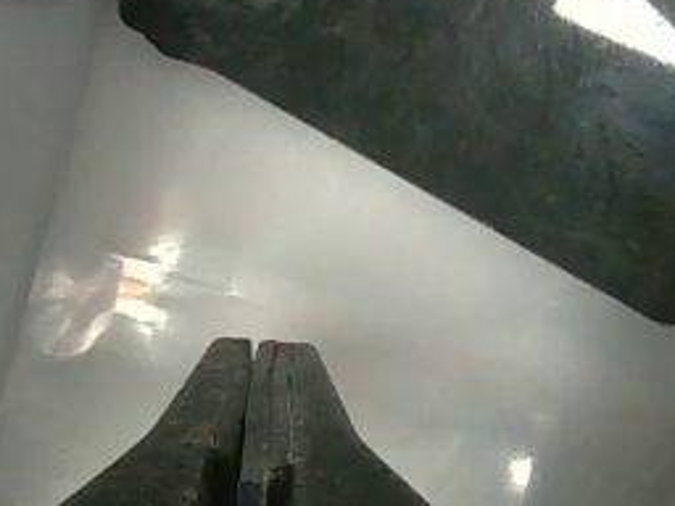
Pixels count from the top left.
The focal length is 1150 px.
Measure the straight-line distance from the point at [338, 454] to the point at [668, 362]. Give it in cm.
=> ~7.7 centimetres
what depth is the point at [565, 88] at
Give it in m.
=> ~0.150 metres
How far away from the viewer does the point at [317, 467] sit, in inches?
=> ~3.9 inches
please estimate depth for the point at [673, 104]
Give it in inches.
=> ~5.9 inches
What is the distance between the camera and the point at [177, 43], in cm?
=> ~15.2 centimetres
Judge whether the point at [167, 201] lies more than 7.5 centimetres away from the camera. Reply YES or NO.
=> YES
